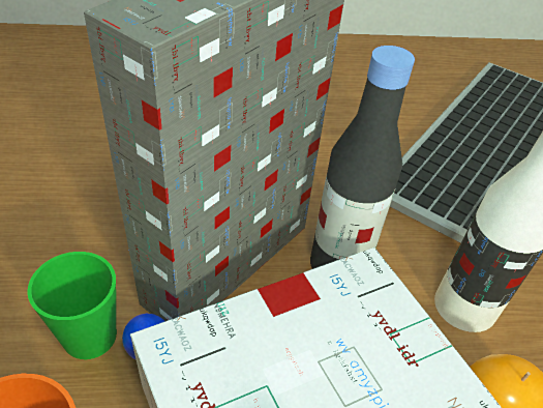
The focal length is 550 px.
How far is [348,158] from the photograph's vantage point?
0.441m

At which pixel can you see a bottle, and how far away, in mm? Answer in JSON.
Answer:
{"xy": [364, 164], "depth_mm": 436}

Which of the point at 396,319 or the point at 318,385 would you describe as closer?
the point at 318,385

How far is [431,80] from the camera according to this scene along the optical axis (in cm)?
81.9

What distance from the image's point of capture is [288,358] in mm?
383

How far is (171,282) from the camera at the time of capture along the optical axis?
0.428 metres

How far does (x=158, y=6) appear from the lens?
0.316m

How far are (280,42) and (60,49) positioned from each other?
1.803 feet

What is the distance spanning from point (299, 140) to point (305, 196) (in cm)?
8.7

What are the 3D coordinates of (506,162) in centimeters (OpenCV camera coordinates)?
(28.3, -5.0, 67.3)

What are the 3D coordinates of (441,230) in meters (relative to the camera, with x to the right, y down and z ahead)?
(0.183, 0.029, 0.596)

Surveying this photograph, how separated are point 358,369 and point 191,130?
200 millimetres

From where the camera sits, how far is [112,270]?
0.436 metres

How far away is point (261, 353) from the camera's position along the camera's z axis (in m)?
0.384

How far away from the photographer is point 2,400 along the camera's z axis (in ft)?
1.115

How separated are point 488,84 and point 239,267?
494mm
